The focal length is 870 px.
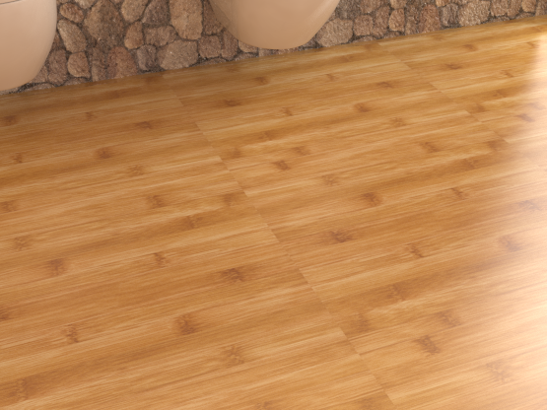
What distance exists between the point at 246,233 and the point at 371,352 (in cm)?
53

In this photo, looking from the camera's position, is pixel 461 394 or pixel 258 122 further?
pixel 258 122

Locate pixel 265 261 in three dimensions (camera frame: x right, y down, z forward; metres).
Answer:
(-0.02, 0.14, 2.10)

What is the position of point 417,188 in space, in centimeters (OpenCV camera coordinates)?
(39, -4, 239)

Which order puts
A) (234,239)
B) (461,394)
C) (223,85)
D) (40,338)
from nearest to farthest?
(461,394) → (40,338) → (234,239) → (223,85)

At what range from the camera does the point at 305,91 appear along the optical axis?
293cm

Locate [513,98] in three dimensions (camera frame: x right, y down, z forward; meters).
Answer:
(0.80, -0.35, 2.88)

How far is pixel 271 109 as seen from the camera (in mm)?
2804

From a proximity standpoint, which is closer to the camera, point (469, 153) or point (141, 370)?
point (141, 370)

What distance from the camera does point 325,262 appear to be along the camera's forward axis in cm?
209

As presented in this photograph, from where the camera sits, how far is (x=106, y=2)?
2841 mm

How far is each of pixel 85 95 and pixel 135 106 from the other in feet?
0.65

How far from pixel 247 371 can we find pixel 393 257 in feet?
1.72

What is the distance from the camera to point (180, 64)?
304cm

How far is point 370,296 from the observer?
1.98 metres

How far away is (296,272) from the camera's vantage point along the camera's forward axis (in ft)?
6.76

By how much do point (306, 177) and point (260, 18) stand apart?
0.53 meters

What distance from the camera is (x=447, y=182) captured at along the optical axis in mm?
2412

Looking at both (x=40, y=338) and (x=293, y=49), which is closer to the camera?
(x=40, y=338)

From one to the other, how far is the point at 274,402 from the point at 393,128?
1228 mm

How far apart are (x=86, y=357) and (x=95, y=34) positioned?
1.39 m

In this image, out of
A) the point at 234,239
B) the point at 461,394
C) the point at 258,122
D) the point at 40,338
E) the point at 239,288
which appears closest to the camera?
the point at 461,394

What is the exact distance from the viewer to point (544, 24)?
11.4ft
